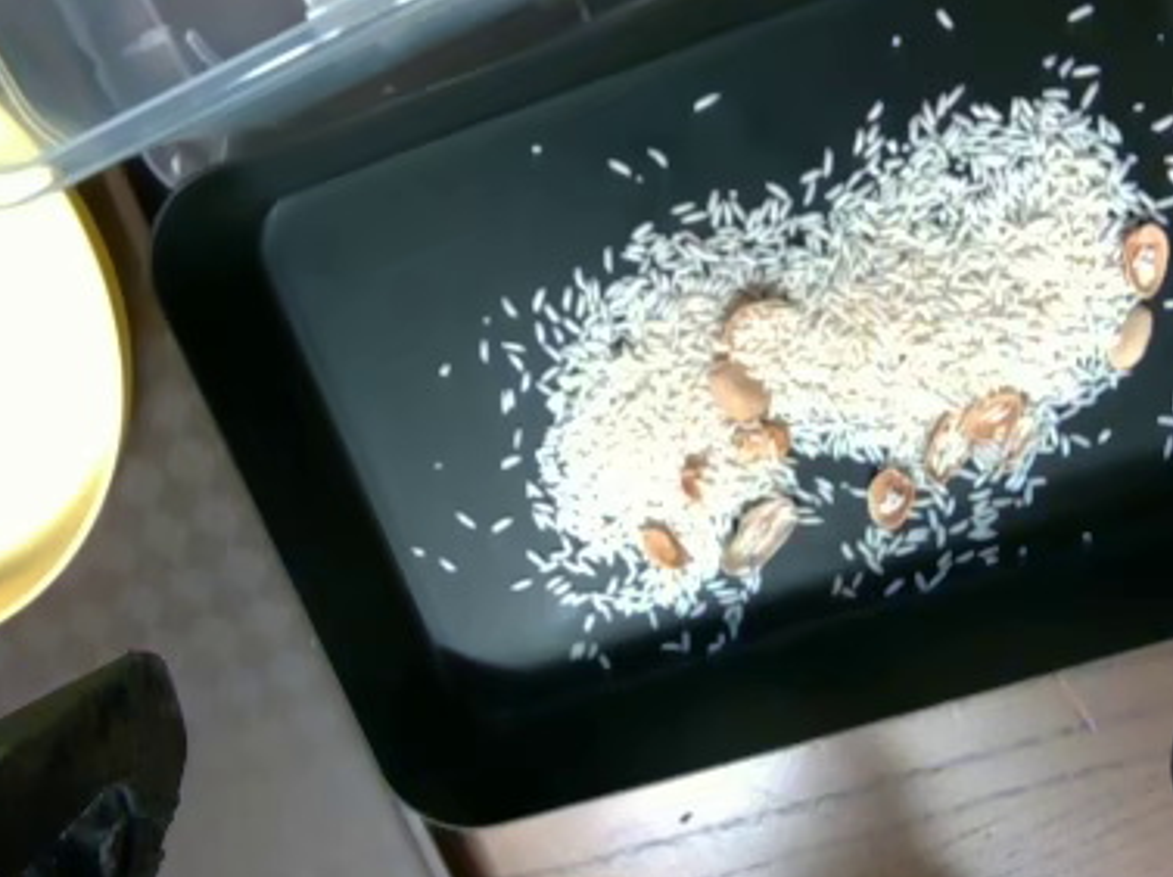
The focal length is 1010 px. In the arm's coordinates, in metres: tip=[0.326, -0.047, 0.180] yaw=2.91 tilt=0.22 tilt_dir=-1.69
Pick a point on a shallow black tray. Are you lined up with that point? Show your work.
Shallow black tray: at (346, 247)
Spot straight below the gripper: (687, 362)
Offset right in the picture ≈ -0.093 m
Offset up in the picture ≈ 0.030 m
Picture right, in the arm's axes = (cos(yaw), sin(yaw)) = (cos(2.91), sin(2.91)) = (-0.973, 0.230)
Picture up, in the arm's axes = (-sin(yaw), cos(yaw)) = (-0.230, -0.973)
Move = offset right · picture right + offset up · picture up = -0.093 · (-0.973, 0.230) + 0.030 · (-0.230, -0.973) = (0.084, -0.051) m
New position = tip + move = (0.326, -0.047) + (0.084, -0.051) = (0.410, -0.098) m
Length of the move = √(0.084² + (-0.051)²) = 0.098 m
Lined up (within 0.02 m)? 0.098 ≥ 0.02, so no
